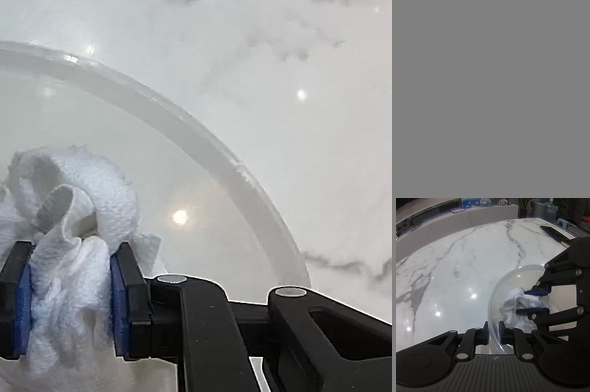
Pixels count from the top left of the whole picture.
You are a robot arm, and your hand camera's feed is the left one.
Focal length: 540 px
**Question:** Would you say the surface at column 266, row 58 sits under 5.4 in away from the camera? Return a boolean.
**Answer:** false

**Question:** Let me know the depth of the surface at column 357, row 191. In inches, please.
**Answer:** Close to 11.3 in.

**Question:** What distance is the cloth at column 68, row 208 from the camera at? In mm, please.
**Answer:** Approximately 126 mm.

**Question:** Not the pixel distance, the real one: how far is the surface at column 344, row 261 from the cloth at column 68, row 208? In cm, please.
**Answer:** It's about 17.5 cm.

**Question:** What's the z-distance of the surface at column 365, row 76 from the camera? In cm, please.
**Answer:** The depth is 33.4 cm.

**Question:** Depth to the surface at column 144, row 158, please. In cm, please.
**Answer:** Depth: 18.6 cm.

